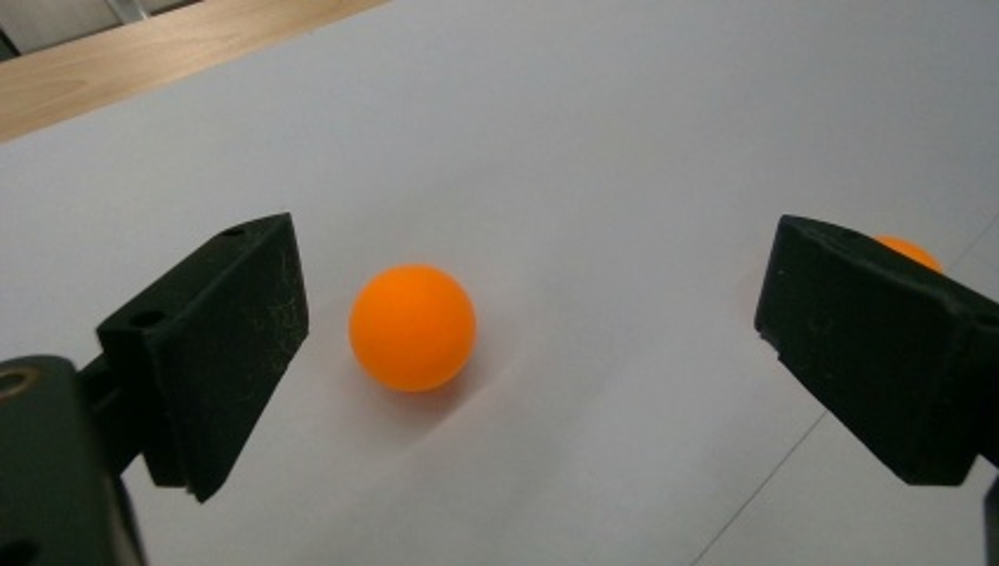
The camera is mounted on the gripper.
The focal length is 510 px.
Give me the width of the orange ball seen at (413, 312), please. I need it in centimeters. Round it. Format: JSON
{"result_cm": 4}
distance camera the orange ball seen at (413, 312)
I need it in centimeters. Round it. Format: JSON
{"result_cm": 15}
